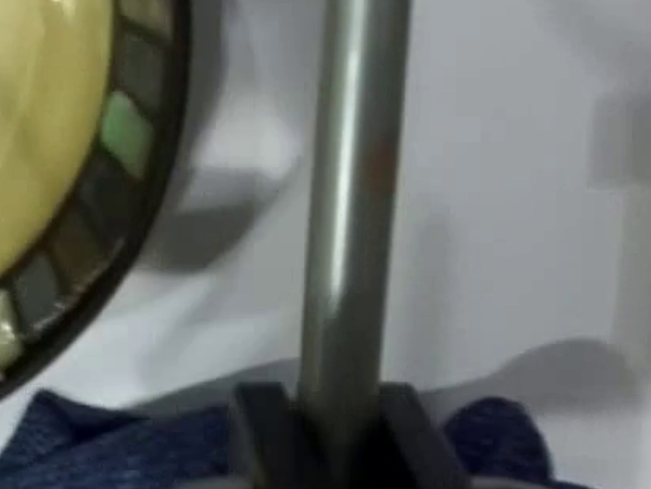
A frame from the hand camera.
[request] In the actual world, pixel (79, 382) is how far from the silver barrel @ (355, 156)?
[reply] about 18.9 cm
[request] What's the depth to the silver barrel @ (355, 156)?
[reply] about 14.9 cm
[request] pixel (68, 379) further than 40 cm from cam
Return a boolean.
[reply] false
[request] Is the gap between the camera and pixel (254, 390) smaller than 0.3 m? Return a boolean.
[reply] true
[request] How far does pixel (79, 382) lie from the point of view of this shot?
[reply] about 31.7 cm
